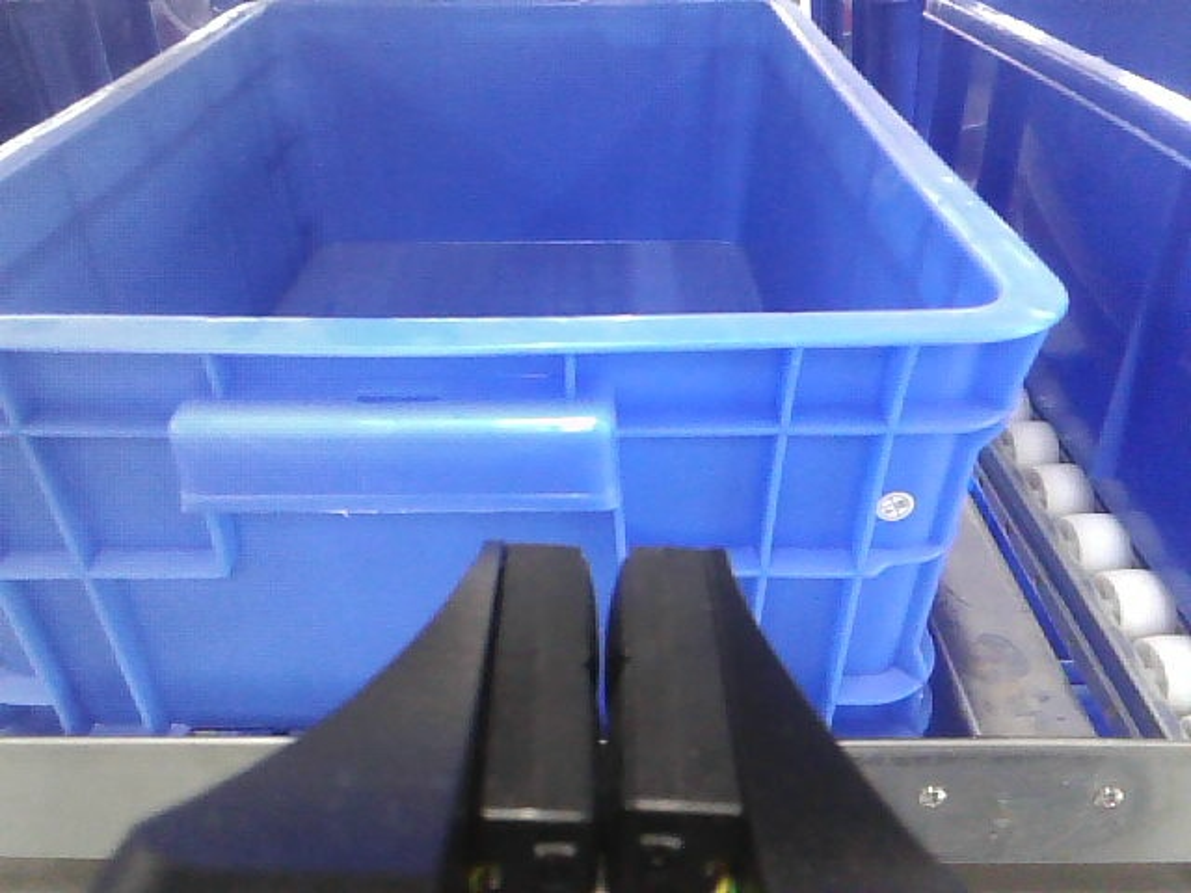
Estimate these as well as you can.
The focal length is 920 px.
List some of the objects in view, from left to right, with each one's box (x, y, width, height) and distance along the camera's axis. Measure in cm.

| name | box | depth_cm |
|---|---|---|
| blue plastic bin | [0, 0, 1064, 733] | 56.9 |
| blue plastic bin | [921, 0, 270, 610] | 42.7 |

